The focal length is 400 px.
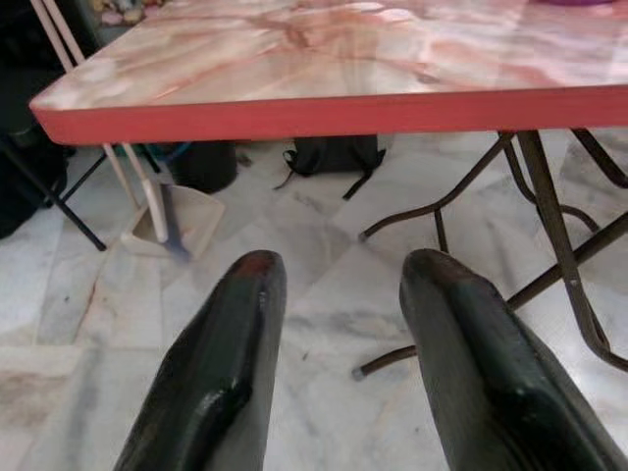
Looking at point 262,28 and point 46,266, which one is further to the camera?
point 46,266

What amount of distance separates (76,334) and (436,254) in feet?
3.732

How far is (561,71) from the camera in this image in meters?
0.177

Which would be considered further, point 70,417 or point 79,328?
point 79,328

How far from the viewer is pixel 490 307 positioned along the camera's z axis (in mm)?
69

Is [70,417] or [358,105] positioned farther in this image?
[70,417]

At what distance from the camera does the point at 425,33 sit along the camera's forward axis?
0.229 meters

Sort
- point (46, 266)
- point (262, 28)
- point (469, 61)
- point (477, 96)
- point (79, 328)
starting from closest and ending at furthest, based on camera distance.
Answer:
point (477, 96), point (469, 61), point (262, 28), point (79, 328), point (46, 266)

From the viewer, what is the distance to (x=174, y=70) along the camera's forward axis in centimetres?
22.3

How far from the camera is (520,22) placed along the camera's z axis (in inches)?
9.11

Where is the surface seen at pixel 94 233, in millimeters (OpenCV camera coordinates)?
(-739, -10, 1287)

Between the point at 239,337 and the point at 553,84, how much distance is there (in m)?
0.173

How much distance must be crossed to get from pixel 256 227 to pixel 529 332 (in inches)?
47.27

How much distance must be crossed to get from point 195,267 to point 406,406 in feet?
2.229

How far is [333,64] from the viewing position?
0.206 metres

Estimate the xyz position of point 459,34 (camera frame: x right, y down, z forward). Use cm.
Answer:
(7.9, -11.4, 22.4)

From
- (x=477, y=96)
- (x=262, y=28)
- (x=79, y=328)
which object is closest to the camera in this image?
(x=477, y=96)

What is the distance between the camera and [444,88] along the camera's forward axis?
0.567ft

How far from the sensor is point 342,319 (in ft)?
3.186

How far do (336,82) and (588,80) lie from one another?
10.8 cm

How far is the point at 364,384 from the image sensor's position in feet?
2.785

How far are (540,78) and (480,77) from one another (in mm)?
25

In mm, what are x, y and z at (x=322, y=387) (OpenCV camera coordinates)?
(4, 325, 851)
